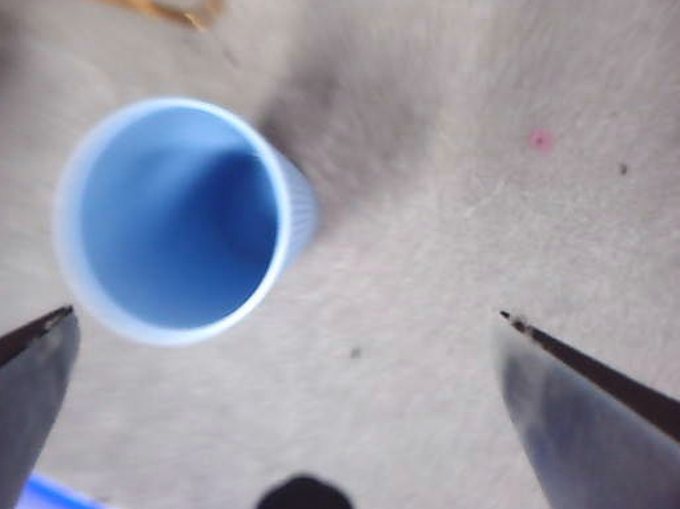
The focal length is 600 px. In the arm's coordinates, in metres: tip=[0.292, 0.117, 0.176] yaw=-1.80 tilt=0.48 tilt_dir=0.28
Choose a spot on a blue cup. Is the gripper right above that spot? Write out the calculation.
Blue cup: pixel (184, 215)
Spot straight below the gripper: (375, 276)
Gap right in the picture ≈ -0.083 m
Gap up in the picture ≈ 0.028 m
Picture right, in the arm's axes = (cos(yaw), sin(yaw)) = (cos(-1.80), sin(-1.80)) = (-0.227, -0.974)
Picture up, in the arm's axes = (-sin(yaw), cos(yaw)) = (0.974, -0.227)
Move = gap right × picture right + gap up × picture up = -0.083 × (-0.227, -0.974) + 0.028 × (0.974, -0.227) = (0.046, 0.074) m
Goal = tip + move = (0.292, 0.117) + (0.046, 0.074) = (0.338, 0.191) m
Distance to move = √(0.046² + 0.074²) = 0.087 m
Lined up (within 0.02 m)? 0.087 ≥ 0.02, so no
